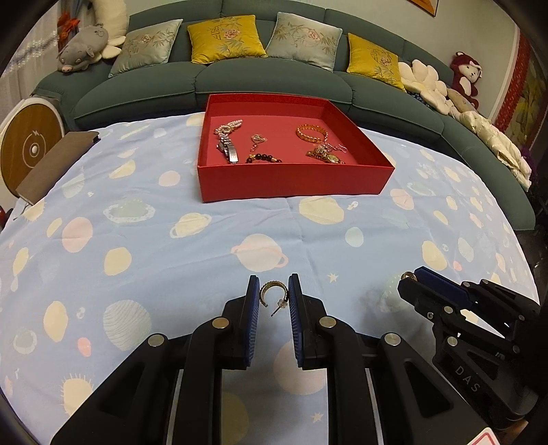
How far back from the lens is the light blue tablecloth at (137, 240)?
18.6 centimetres
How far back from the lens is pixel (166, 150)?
27.9 centimetres
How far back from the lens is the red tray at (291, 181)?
22.8 centimetres
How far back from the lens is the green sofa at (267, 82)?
73.1 centimetres
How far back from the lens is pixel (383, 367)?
5.5 centimetres
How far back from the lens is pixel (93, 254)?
16.4 centimetres
